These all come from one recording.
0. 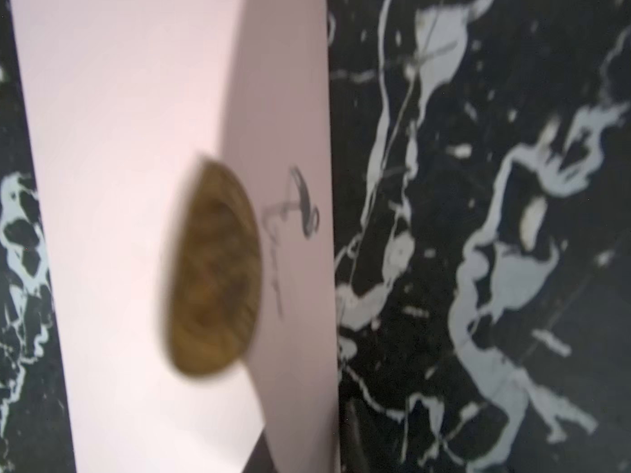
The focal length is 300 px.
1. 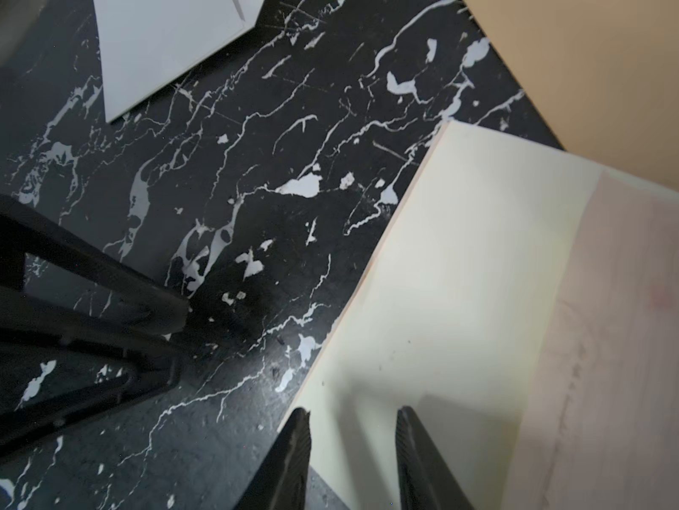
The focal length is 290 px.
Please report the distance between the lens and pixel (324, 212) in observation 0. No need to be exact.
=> Roughly 0.09 meters from the viewpoint.
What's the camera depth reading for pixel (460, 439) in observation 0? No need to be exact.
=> Roughly 0.09 meters from the viewpoint.
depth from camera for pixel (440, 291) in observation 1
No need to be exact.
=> About 0.11 meters.
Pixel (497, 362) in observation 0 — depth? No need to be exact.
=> About 0.09 meters from the camera.
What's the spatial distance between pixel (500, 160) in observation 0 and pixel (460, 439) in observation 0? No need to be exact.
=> Just about 0.08 meters.
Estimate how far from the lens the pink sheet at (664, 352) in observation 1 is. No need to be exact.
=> It's about 0.09 meters away.
